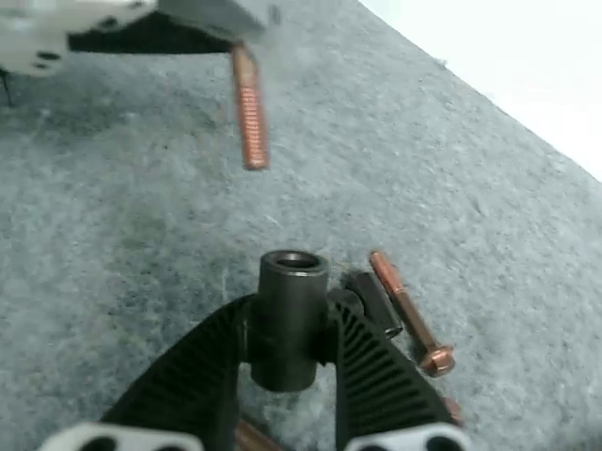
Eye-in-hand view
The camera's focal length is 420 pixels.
depth reading for point [102, 323]: 0.18 m.
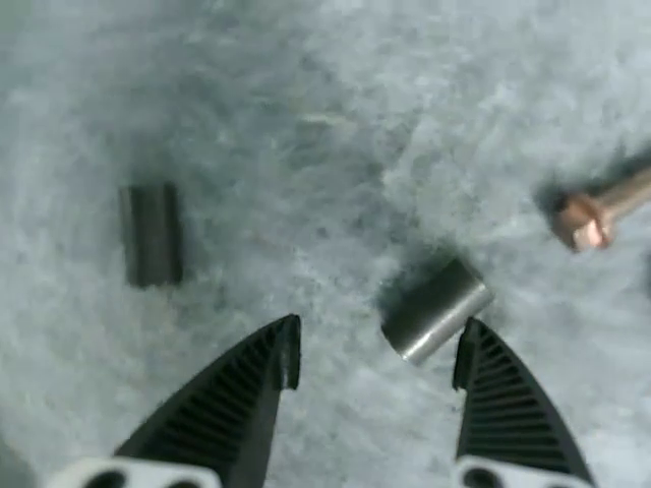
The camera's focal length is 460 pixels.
depth reading for the copper bolt at [590, 214]: 0.14 m.
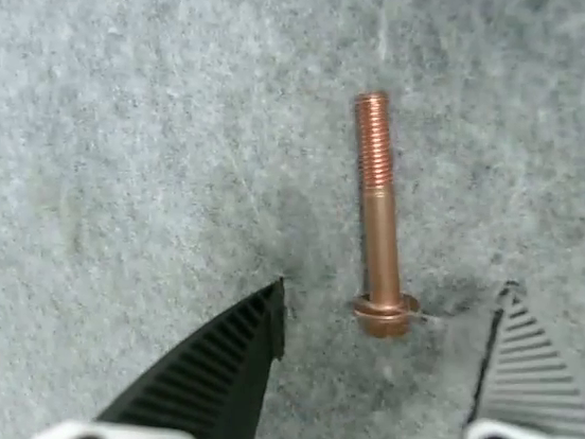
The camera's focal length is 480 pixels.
depth reading for the bolt at [376, 208]: 0.15 m.
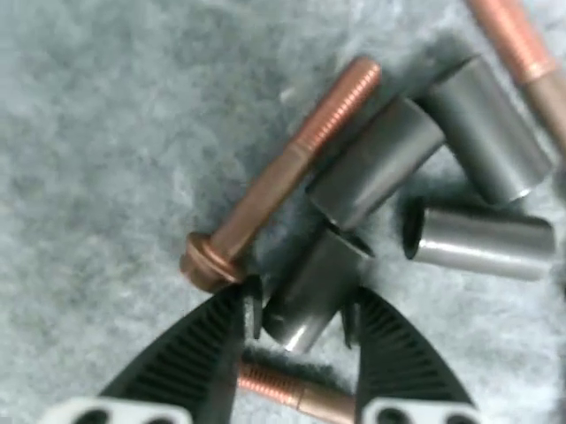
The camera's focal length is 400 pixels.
depth reading for the smooth grey metal sleeve at [318, 268]: 0.10 m.
